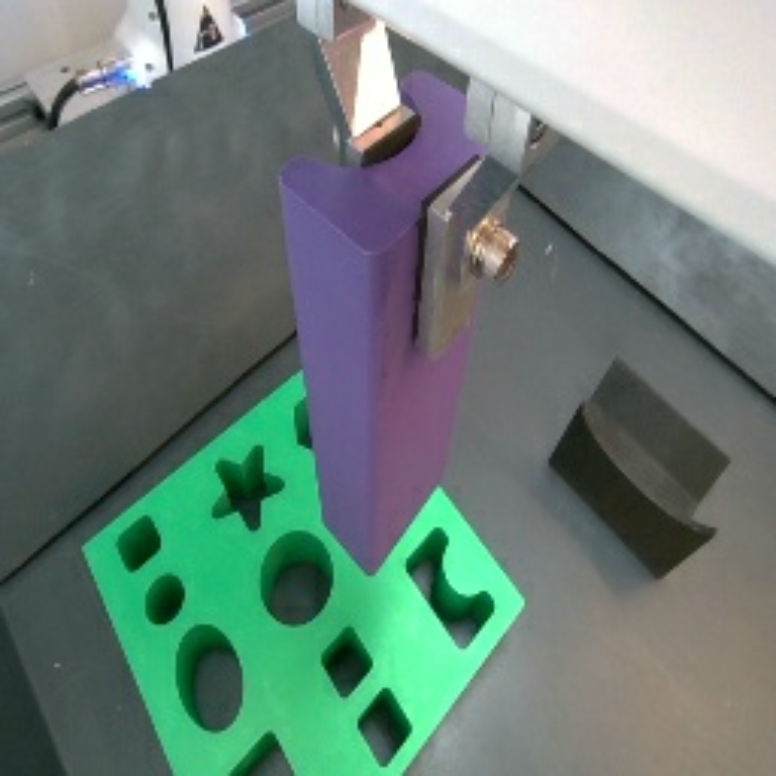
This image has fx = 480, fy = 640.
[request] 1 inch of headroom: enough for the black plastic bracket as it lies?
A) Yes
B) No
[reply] B)
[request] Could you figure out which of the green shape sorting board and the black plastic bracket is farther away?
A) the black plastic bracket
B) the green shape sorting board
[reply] A)
